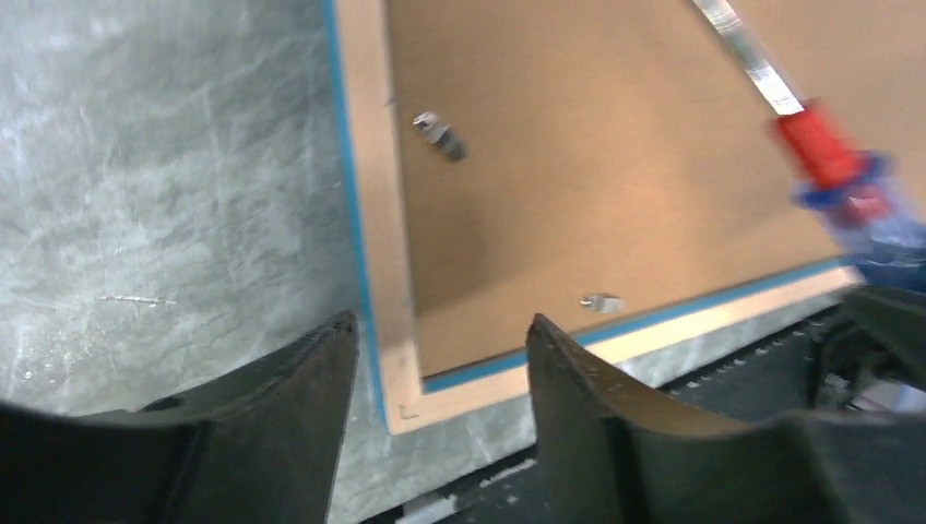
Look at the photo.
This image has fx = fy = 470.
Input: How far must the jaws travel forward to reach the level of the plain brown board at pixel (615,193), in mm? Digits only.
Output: 81
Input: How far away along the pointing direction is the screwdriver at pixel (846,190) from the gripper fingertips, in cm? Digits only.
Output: 2.2
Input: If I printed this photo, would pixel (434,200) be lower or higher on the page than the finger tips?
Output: higher
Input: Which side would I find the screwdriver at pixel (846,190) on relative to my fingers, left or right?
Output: right
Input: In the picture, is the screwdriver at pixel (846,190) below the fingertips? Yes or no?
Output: no
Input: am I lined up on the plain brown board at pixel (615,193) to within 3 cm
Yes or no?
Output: no
